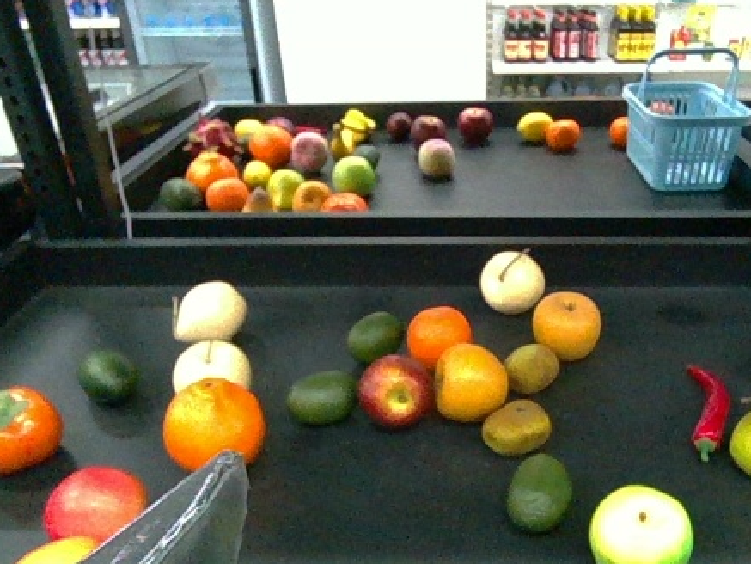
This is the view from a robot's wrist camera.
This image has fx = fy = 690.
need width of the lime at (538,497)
Around 5.5 cm
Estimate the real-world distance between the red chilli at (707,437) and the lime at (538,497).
Around 20.9 cm
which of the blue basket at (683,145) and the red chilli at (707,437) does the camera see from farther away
The blue basket
